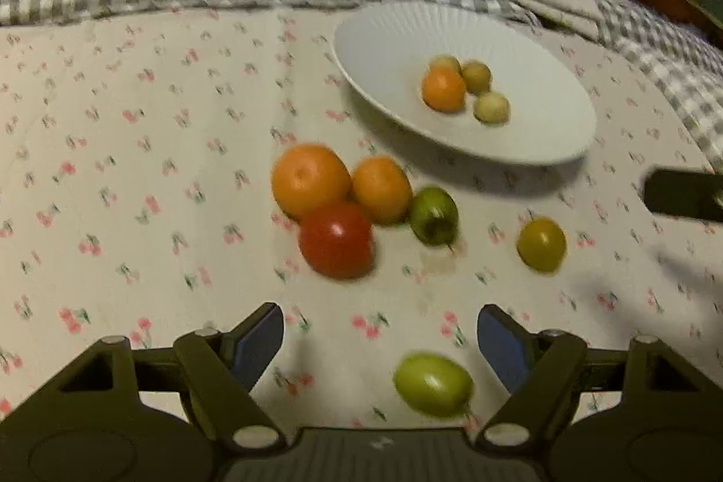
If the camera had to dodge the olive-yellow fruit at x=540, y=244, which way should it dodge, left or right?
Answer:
left
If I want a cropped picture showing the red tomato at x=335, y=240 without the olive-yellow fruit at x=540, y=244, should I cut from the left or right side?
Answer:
right
